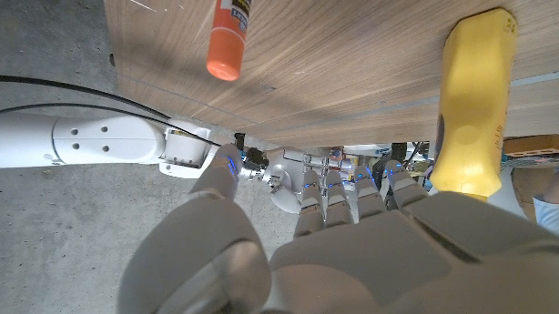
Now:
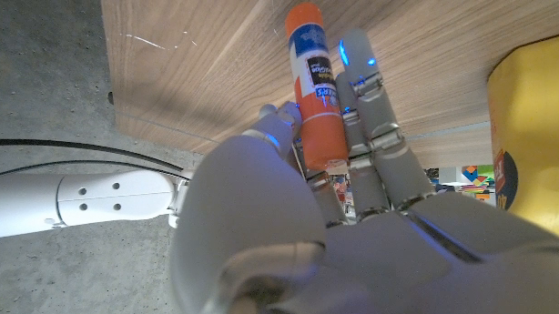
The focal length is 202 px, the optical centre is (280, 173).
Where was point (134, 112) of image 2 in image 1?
[134, 74]
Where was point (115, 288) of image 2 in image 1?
[124, 236]
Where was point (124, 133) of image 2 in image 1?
[126, 96]
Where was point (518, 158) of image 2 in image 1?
[446, 119]
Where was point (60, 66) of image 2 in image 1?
[63, 26]
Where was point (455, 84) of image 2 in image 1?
[417, 53]
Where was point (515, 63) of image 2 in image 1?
[457, 34]
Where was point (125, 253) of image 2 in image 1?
[132, 207]
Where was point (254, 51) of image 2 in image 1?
hidden
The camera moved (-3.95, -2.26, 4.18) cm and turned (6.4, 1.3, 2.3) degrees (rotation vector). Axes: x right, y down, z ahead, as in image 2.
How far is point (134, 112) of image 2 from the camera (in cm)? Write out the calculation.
Match in image 1: (134, 74)
Lens distortion: small, but non-square pixels can throw off triangulation
Depth ≈ 44.7 cm
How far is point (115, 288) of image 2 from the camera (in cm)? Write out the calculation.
Match in image 1: (124, 236)
Lens distortion: small, but non-square pixels can throw off triangulation
Depth ≈ 60.8 cm
